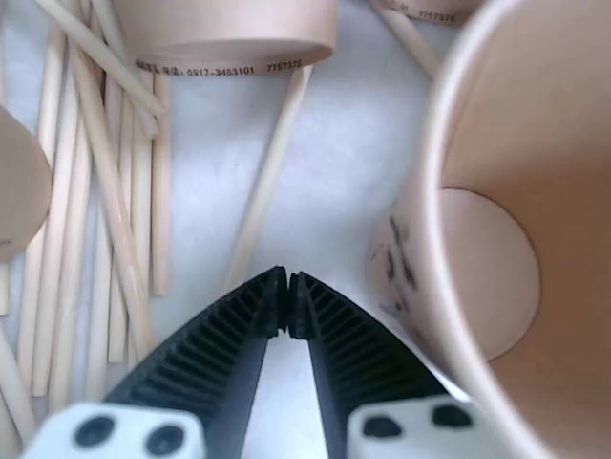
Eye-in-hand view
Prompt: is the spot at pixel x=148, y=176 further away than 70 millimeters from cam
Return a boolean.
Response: true

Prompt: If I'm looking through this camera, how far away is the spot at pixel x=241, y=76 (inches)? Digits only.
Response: 5.7

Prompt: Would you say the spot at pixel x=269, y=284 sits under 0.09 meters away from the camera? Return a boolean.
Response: false

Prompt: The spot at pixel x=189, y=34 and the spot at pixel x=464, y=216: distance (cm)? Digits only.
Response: 9.9

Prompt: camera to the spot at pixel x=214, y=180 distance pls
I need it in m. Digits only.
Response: 0.139

